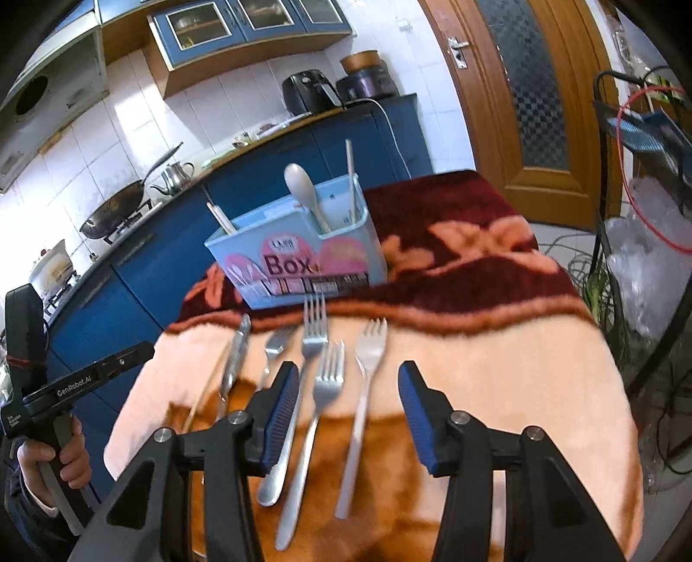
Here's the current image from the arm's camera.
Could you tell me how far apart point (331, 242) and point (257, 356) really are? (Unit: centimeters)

About 13.9 cm

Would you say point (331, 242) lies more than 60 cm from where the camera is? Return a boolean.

False

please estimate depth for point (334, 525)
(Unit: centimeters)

About 11.8 cm

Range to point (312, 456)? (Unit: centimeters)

About 16.1 cm

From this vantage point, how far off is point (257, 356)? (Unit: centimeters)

About 26.1 cm

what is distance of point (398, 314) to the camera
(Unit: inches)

About 9.2 in

